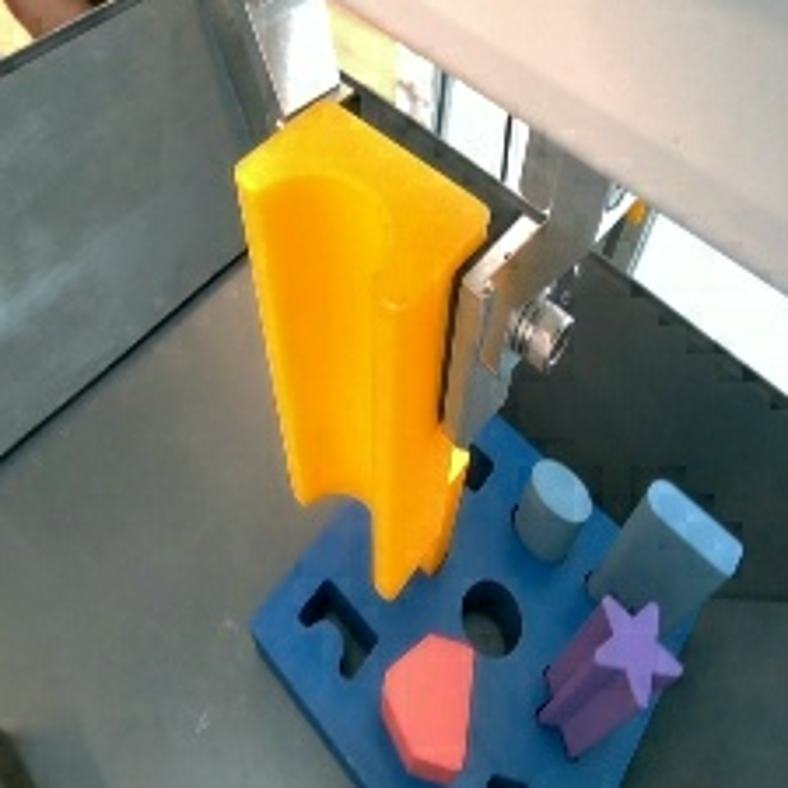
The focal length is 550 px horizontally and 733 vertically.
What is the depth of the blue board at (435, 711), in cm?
35.2
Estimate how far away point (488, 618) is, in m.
0.429
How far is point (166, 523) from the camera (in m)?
0.464
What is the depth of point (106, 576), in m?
0.443
